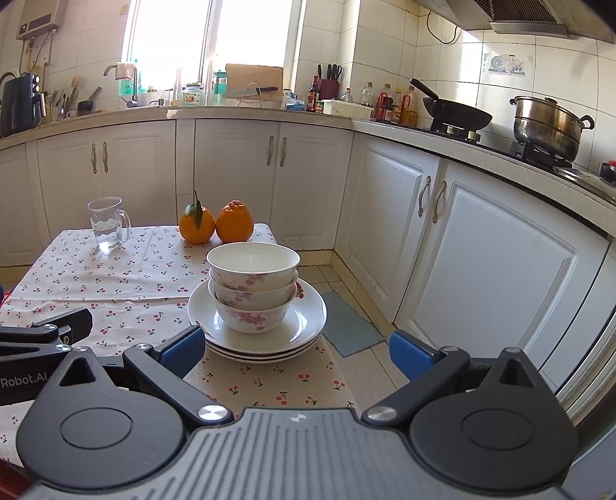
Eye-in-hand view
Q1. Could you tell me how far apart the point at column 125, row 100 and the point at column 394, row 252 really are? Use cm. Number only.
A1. 160.6

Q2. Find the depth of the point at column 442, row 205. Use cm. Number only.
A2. 81.9

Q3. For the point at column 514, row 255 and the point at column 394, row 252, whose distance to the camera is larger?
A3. point at column 394, row 252

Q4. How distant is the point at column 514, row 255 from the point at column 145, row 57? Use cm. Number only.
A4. 204.0

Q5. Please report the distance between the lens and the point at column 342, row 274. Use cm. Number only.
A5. 154.5

